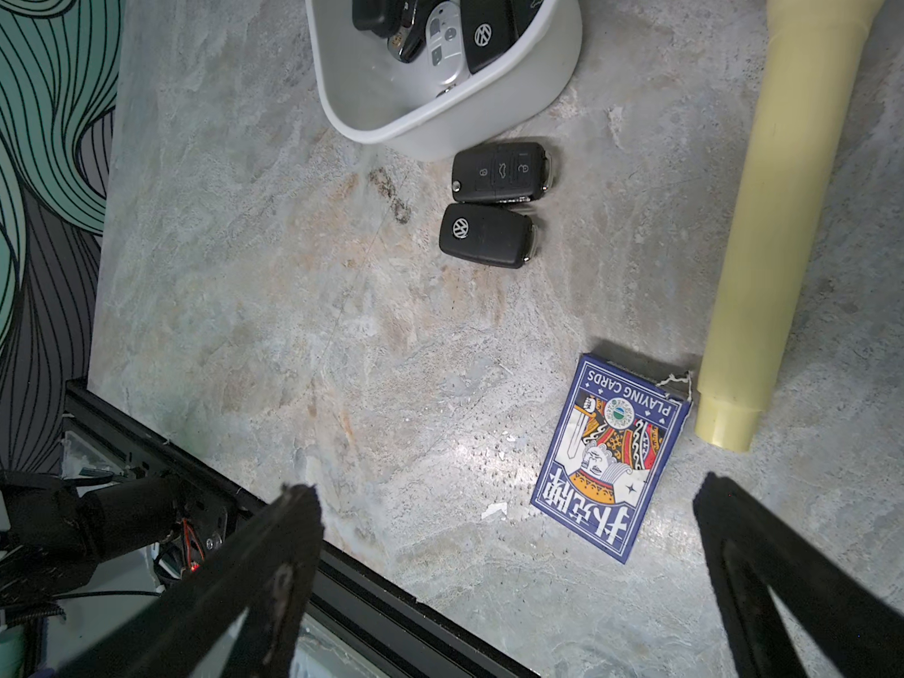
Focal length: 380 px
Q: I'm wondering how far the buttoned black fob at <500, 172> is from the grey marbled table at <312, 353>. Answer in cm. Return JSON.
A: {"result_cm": 21.5}
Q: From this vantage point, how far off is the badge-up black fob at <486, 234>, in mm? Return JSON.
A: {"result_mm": 249}
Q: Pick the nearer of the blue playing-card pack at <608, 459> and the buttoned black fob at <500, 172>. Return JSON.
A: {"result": "blue playing-card pack"}
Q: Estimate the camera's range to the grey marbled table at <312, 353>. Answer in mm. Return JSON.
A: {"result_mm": 328}
